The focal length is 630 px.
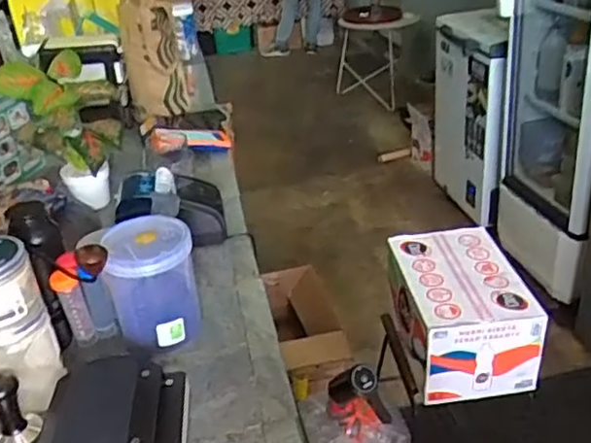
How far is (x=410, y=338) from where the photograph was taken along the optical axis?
150.6 centimetres

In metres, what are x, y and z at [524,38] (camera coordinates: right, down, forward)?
(0.946, -0.757, 2.583)

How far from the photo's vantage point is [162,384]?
0.777m

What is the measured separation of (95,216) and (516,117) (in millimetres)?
2008

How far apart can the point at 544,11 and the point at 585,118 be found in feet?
1.762

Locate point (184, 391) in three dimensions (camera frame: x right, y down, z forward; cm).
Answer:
(-13.8, 21.0, 78.9)

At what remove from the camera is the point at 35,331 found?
0.768 m

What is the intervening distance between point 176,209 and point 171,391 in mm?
364

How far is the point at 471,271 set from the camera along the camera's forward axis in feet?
5.216

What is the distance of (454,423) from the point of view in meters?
1.875

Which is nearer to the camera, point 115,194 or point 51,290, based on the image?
point 51,290

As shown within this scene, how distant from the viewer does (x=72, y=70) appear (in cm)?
122.8

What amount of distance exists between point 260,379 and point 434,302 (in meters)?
0.762

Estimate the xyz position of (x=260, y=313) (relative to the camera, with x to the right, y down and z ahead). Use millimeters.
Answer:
(-53, 137, 946)

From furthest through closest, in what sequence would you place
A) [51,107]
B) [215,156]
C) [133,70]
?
[133,70]
[215,156]
[51,107]

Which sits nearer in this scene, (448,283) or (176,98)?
(448,283)

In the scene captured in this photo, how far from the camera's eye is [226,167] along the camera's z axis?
1419mm

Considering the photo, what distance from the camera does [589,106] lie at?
7.216 feet

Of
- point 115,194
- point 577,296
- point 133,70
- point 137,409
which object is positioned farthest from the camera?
point 577,296

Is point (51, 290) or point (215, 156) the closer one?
point (51, 290)

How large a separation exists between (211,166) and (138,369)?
700 millimetres

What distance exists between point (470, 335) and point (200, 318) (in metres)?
0.739

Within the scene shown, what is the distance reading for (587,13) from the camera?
92.28 inches
